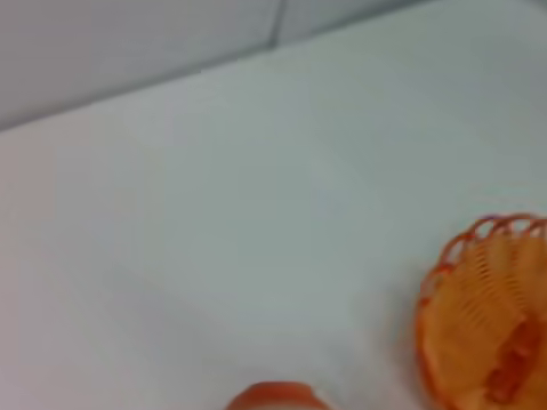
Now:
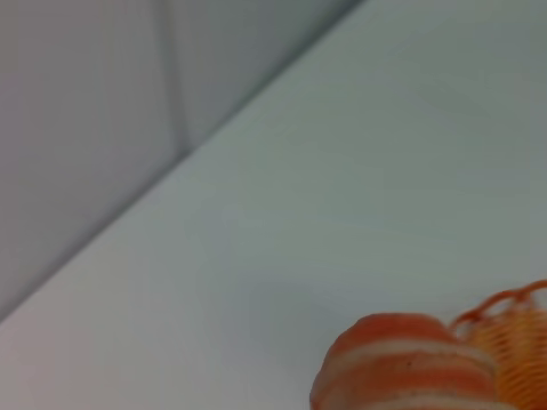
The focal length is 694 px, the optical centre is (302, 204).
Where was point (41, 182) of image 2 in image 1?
[176, 1]
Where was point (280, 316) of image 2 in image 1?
[330, 186]
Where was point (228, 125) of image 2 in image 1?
[314, 38]
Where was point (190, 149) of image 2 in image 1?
[279, 43]
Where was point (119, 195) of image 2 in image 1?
[217, 50]
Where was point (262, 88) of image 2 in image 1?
[347, 23]
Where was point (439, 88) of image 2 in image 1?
[497, 77]
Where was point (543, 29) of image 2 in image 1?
out of view
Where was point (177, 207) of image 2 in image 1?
[259, 80]
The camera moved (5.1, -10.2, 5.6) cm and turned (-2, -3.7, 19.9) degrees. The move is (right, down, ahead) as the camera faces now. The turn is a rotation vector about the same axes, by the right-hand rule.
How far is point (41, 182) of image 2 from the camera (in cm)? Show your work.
Same point in image 1: (176, 1)
Lens distortion: small
Corrected for the turn = (176, 1) rotated by (2, 3.7, -19.9) degrees = (155, 25)
Disparity in y = 25 − 182 = -157 px
Pixels from centre = 25 − 204 = -179 px
Depth = (focal length × move down − pixels from centre × move ahead) ÷ disparity = (694 × (-10.2) − (-179) × 5.6) ÷ (-157) = (-7078.8 − (-1002.4)) ÷ (-157) = -6076.4 ÷ (-157) = 38.7 cm
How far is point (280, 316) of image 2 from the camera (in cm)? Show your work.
Same point in image 1: (330, 186)
Lens distortion: small
Corrected for the turn = (330, 186) rotated by (2, 3.7, -19.9) degrees = (362, 146)
Disparity in y = 146 − 316 = -170 px
Pixels from centre = 146 − 204 = -58 px
Depth = (focal length × move down − pixels from centre × move ahead) ÷ disparity = (694 × (-10.2) − (-58) × 5.6) ÷ (-170) = (-7078.8 − (-324.8)) ÷ (-170) = -6754 ÷ (-170) = 39.7 cm
